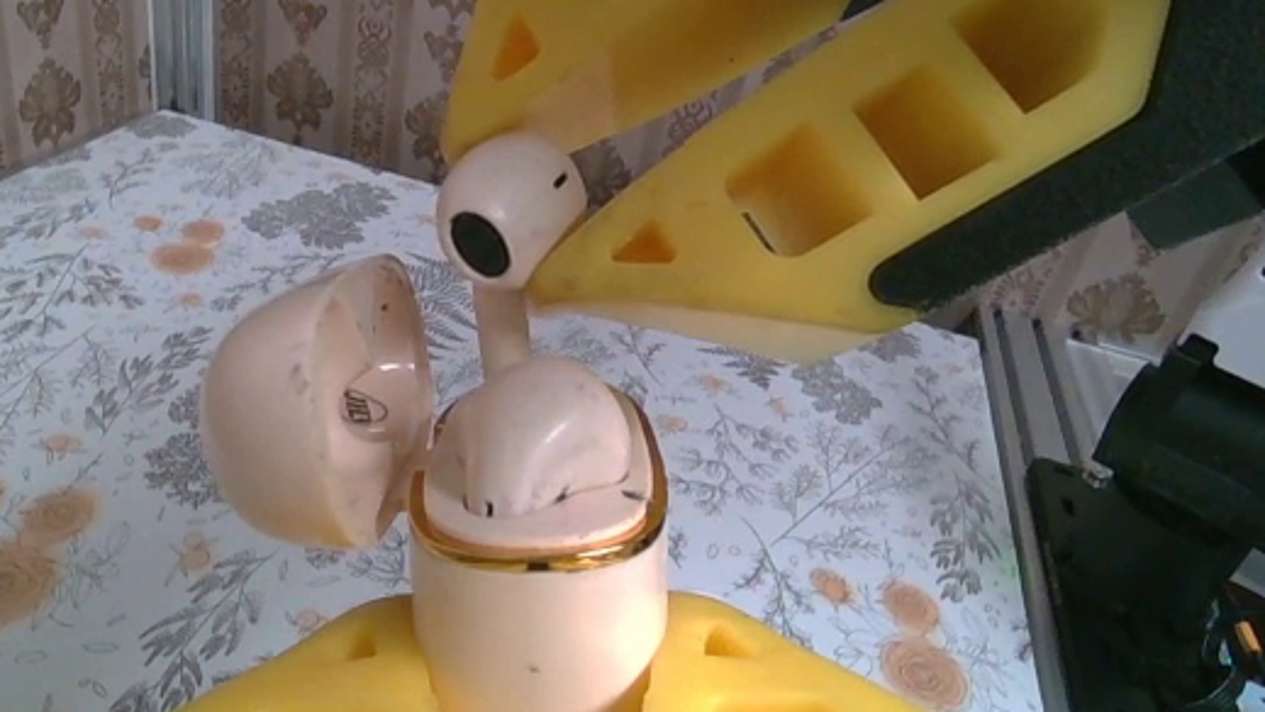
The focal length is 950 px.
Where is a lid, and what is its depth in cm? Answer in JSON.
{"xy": [320, 391], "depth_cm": 7.4}
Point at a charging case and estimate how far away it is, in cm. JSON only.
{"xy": [535, 574], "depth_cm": 6.9}
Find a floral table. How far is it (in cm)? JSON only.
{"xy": [174, 281], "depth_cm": 60.6}
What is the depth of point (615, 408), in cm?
8.1
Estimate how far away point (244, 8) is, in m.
0.854
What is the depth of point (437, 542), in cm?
7.3
